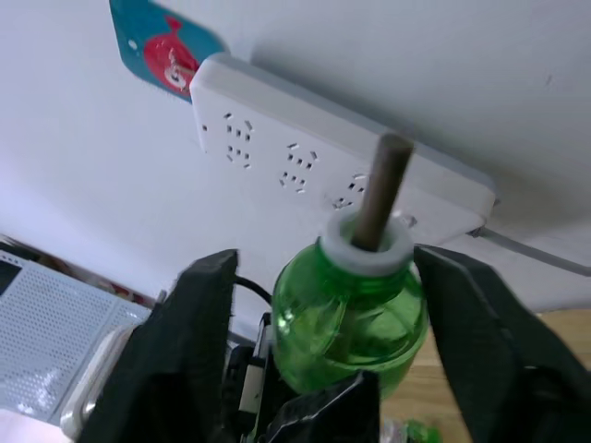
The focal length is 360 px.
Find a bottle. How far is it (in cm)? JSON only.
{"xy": [349, 306], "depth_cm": 8.9}
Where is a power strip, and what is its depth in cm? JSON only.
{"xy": [273, 133], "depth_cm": 22.2}
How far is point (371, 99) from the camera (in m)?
0.216
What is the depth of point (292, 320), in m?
0.096
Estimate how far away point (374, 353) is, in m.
0.090
